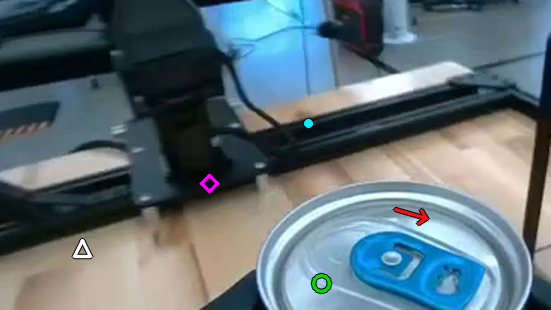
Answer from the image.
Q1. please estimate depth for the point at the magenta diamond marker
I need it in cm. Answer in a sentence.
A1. The camera sees the point at the magenta diamond marker at a depth of 47.0 centimeters.

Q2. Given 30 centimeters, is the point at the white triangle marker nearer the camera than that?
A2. no

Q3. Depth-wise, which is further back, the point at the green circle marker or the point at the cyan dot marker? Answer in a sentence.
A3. Between the point at the green circle marker and the point at the cyan dot marker, the greater distance from the camera belongs to the point at the cyan dot marker.

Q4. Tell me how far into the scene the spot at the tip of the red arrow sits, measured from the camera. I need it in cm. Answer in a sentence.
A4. The camera sees the spot at the tip of the red arrow at a depth of 10.3 centimeters.

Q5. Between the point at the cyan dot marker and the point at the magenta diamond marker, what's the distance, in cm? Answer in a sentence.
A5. The Euclidean distance from the point at the cyan dot marker to the point at the magenta diamond marker measures 14.6 centimeters.

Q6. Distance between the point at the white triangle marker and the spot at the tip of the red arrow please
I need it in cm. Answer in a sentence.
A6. Measured point to point, the point at the white triangle marker and the spot at the tip of the red arrow are 40.4 centimeters apart.

